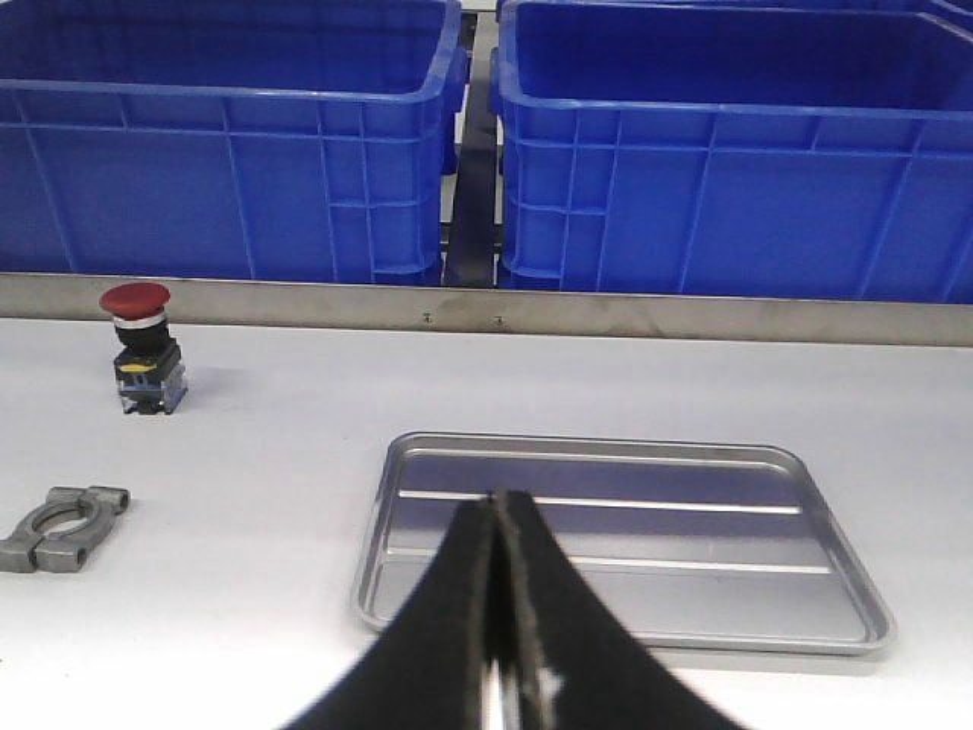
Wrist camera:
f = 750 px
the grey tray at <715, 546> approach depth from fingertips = 8.7 in
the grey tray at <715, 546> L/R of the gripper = right
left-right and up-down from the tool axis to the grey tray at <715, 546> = right 4.4 in, down 6.1 in
